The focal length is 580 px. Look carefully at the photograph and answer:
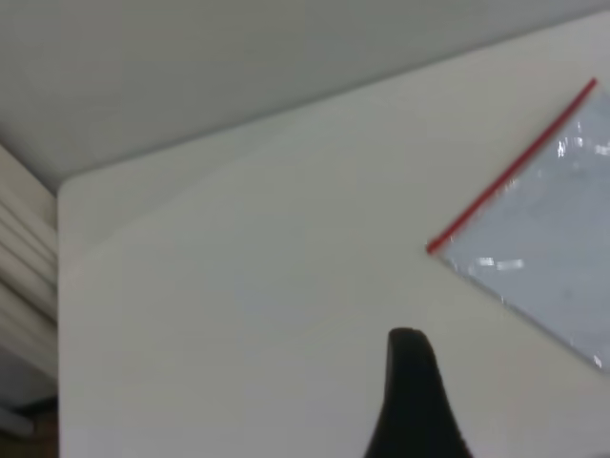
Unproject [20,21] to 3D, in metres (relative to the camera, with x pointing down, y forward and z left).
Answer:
(-0.238, 0.654, 0.323)

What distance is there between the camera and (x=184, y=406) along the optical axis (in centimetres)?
66.0

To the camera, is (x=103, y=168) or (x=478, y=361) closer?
(x=478, y=361)

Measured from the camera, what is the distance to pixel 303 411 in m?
0.636

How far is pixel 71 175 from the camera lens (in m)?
0.875

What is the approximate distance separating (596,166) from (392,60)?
313mm

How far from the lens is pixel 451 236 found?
715mm

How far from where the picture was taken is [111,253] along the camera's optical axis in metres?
0.784

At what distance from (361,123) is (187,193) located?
26.5 cm

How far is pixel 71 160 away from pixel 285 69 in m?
0.339

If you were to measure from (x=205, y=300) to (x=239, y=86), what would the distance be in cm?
30.5

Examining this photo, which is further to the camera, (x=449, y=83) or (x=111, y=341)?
(x=449, y=83)

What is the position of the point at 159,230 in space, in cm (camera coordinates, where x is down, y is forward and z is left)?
(-0.7, 79.0, 20.5)

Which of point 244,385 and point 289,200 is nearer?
point 244,385

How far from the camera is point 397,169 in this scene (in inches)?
30.69

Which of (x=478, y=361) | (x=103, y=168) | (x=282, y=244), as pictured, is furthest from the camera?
(x=103, y=168)

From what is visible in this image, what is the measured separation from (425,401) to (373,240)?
638 mm

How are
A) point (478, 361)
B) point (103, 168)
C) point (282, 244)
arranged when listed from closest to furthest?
point (478, 361)
point (282, 244)
point (103, 168)

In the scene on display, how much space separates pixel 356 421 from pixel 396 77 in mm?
499

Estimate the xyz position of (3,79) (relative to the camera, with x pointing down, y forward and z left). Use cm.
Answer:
(-18.9, 71.4, 37.3)

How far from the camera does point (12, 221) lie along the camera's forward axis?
0.782 m

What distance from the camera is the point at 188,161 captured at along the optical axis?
33.31 inches

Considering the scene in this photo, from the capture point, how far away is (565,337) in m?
0.631
